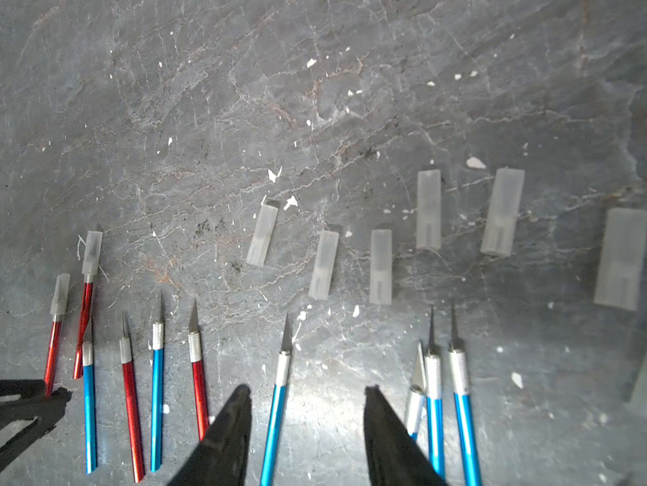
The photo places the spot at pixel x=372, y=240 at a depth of 16.4 centimeters.
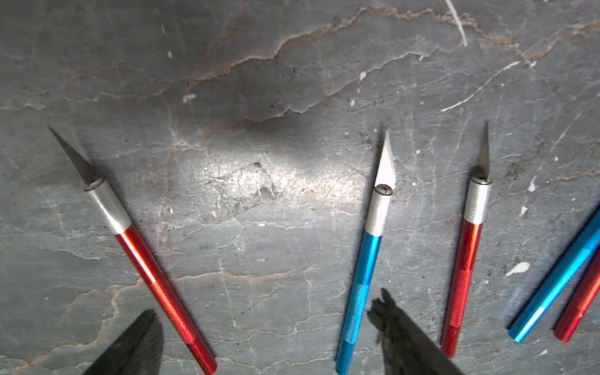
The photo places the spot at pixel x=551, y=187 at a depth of 15.5 centimeters.
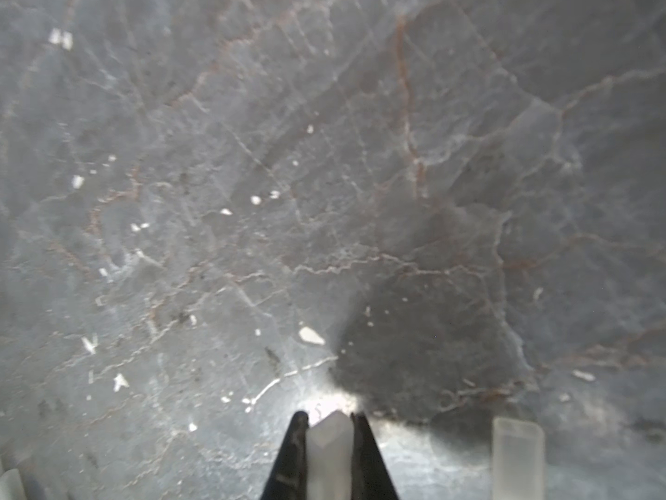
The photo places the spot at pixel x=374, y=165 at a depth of 8.8 centimeters.
